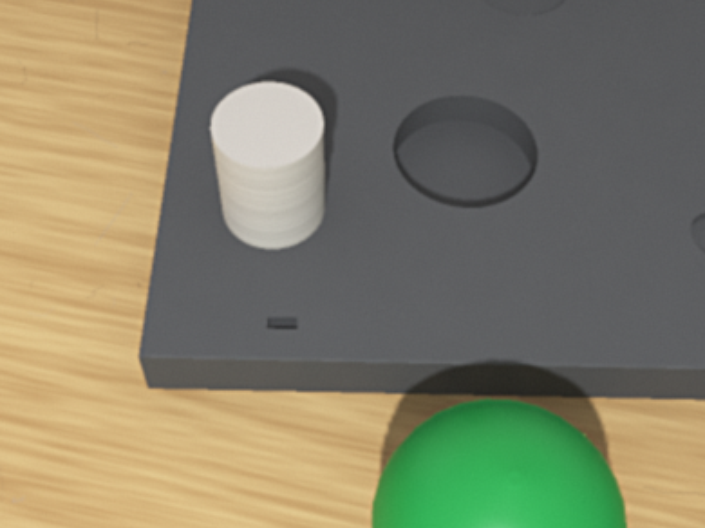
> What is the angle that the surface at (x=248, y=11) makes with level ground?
~0°
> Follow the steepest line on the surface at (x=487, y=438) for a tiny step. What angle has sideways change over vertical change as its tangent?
~67°
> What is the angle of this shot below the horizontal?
~57°
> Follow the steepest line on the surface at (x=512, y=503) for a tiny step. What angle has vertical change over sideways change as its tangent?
~9°
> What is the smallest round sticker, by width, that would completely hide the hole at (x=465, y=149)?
~2 in
